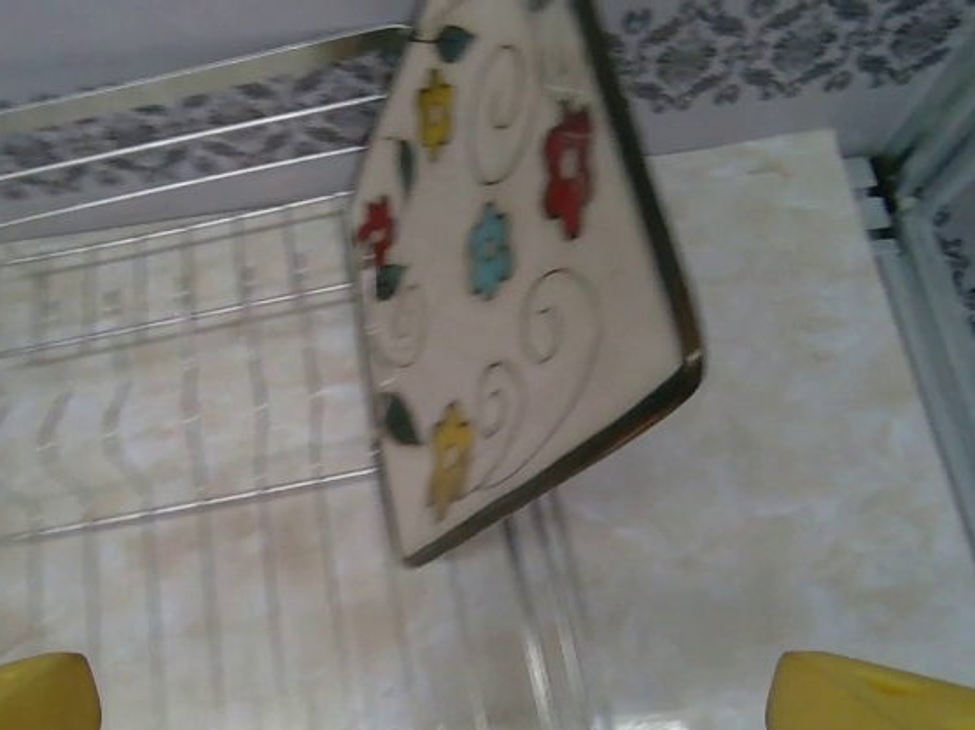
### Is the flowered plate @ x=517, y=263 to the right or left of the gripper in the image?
right

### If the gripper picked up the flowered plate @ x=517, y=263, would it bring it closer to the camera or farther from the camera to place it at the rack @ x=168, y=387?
farther

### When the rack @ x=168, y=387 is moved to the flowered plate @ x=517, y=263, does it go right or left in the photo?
right

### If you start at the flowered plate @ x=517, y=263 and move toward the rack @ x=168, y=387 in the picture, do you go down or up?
down

